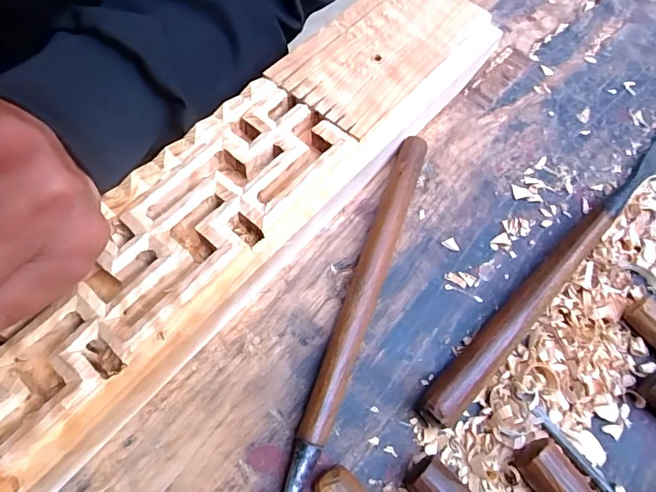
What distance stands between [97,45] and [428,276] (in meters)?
0.204

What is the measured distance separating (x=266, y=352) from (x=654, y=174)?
25.6 cm

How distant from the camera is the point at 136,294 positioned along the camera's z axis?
200 millimetres

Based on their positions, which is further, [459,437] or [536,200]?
[536,200]

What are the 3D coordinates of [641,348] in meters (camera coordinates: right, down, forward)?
(0.159, 0.052, 0.224)

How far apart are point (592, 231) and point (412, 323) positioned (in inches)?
4.37

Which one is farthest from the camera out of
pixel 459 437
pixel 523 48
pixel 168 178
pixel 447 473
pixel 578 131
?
pixel 523 48

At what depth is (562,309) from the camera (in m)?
0.231

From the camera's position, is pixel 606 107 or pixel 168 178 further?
pixel 606 107

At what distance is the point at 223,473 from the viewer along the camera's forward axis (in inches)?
7.71

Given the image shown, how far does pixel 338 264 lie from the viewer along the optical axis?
0.242m

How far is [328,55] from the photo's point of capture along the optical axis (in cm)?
26.8

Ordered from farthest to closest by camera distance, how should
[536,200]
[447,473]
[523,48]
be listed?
1. [523,48]
2. [536,200]
3. [447,473]

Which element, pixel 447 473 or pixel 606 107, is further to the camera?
pixel 606 107

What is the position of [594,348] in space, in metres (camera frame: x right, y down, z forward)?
(0.134, 0.052, 0.223)

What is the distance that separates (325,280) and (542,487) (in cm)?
13.3

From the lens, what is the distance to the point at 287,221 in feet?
0.729

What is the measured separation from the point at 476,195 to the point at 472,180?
1.1 cm

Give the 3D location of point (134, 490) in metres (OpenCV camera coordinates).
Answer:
(-0.082, 0.103, 0.193)

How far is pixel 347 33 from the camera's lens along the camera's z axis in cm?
27.8

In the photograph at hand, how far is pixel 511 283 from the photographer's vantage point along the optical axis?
0.239 m

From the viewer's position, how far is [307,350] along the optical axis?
0.220 metres

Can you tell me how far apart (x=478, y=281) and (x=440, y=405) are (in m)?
0.075
